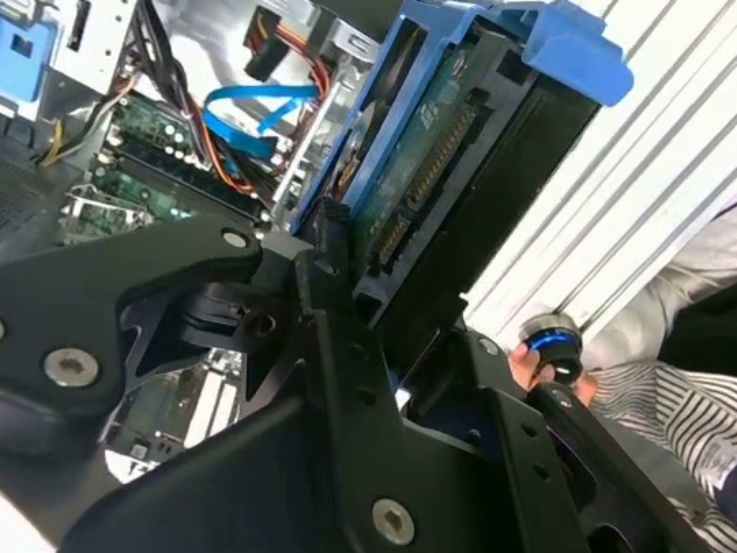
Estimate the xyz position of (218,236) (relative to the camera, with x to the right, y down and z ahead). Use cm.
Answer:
(-3.0, -0.8, 10.6)

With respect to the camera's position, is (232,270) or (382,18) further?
(382,18)

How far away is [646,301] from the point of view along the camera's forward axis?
84.4 centimetres

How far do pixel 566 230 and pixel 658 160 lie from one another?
101mm

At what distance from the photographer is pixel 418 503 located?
6.8cm

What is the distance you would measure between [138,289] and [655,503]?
0.095m

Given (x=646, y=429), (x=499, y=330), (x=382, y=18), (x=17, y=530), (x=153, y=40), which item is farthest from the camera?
(x=646, y=429)

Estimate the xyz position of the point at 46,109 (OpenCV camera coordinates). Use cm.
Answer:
(-19.5, -10.1, 31.7)

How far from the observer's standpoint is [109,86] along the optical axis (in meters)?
0.304

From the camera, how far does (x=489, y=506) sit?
0.082m

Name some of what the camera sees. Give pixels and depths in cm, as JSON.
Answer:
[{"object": "disk", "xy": [454, 166], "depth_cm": 10.9}]

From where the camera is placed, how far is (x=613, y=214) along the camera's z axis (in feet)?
1.749

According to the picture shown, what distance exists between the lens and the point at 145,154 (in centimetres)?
45.1

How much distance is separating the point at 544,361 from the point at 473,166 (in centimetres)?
49.7

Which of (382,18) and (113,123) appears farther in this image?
(113,123)

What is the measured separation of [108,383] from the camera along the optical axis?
6.5 cm

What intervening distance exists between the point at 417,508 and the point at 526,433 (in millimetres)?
33

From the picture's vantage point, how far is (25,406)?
58 mm
